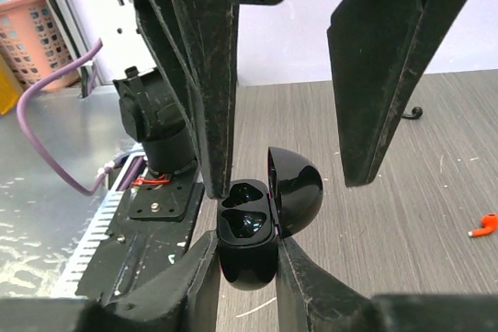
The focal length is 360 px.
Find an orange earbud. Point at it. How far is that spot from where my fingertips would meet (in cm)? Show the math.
Where the fingertips would meet: pixel (247, 239), depth ≈ 14.9 cm
Orange earbud: pixel (490, 222), depth ≈ 35.3 cm
Ahead = object depth - fingertip depth = 35.3 - 14.9 = 20.4 cm
Right of the fingertips ≈ 23.6 cm
Down from the fingertips ≈ 0.8 cm
Straight-line distance = √(ahead² + right² + down²) = √(20.4² + 23.6² + 0.8²) = 31.2 cm
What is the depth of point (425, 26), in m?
0.107
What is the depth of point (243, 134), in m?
0.541
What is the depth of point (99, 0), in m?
0.333
